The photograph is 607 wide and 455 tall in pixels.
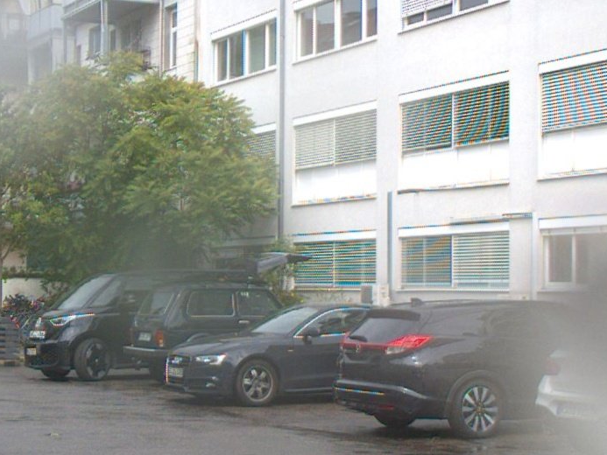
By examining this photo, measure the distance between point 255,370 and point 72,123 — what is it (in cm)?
1873

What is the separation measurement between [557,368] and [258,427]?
4.06 m

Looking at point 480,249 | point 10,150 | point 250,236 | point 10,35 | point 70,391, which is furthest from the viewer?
point 10,35

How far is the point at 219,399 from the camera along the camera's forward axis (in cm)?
2052

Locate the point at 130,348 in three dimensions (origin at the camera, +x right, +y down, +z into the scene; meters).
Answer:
(-2.93, 1.96, 23.81)

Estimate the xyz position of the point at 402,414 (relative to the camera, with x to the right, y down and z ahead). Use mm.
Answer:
(1072, 1952, 15667)

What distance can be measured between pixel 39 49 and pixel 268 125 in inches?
725

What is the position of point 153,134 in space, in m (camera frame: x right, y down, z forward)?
(-4.08, -2.44, 38.35)

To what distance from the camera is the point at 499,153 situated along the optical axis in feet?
104

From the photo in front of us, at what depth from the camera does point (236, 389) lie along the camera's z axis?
63.9ft

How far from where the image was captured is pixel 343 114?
37.0m

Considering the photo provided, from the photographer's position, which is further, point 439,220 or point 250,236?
point 250,236

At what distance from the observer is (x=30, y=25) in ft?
182

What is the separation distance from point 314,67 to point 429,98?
527cm

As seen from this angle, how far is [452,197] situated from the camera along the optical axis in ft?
107

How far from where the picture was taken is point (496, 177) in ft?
104

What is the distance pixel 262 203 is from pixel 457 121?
5.83 meters

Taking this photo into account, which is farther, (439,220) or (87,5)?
(87,5)

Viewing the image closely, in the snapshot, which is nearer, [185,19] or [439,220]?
[439,220]

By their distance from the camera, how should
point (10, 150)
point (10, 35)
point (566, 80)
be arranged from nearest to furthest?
1. point (566, 80)
2. point (10, 150)
3. point (10, 35)

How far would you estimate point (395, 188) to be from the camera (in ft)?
114

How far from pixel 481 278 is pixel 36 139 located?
1250 centimetres

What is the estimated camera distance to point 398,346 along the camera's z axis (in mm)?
15475
